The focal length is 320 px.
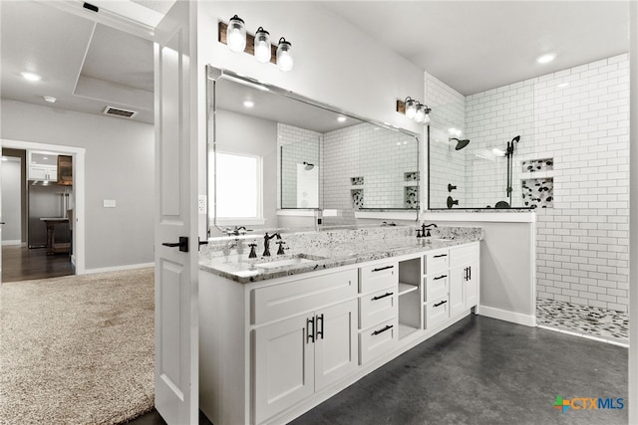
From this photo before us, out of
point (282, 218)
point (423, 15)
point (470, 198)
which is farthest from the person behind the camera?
point (470, 198)

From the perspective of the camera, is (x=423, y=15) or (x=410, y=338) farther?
(x=423, y=15)

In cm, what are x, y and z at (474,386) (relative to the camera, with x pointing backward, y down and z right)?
(-204, 111, 99)

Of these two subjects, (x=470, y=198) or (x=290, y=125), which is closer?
(x=290, y=125)

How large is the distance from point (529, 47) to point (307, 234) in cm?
319

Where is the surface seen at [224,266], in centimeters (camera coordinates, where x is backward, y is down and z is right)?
(-172, 29, -51)

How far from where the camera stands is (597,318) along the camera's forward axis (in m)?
3.36

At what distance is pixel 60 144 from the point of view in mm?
4910

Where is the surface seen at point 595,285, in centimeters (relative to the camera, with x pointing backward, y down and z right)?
(-374, 85, 323)

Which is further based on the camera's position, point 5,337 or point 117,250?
point 117,250

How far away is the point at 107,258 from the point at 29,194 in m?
4.53

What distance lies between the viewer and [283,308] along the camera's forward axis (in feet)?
5.25

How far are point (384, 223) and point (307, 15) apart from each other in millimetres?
2075

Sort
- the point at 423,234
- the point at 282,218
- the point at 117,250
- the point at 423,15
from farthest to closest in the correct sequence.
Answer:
the point at 117,250 → the point at 423,234 → the point at 423,15 → the point at 282,218

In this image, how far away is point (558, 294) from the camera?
3.99m

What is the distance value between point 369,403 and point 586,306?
11.3 feet

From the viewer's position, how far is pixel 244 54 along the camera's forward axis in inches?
88.0

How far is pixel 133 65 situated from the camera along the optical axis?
156 inches

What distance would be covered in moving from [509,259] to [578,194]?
4.72 feet

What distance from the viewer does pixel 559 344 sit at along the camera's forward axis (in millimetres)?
2693

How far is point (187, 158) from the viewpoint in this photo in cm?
138

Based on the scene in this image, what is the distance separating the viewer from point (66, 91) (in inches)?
166

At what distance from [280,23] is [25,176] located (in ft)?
30.0
